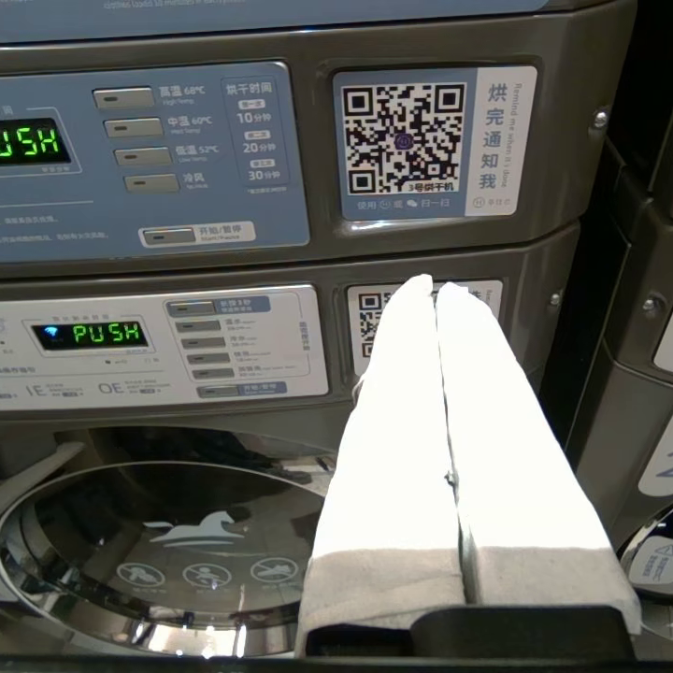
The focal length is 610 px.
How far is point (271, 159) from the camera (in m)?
0.31
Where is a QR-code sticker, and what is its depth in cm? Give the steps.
Location: (404, 118)
Edges: (345, 140), (464, 136)
Size in the image = √((464 − 345)² + (140 − 136)²) = 119 px
True size ≈ 6.1 cm
Depth = focal length × true size ÷ size in the image = 610 × 6.1 ÷ 119 = 31.3 cm
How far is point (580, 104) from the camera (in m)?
0.32
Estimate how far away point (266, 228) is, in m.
0.34
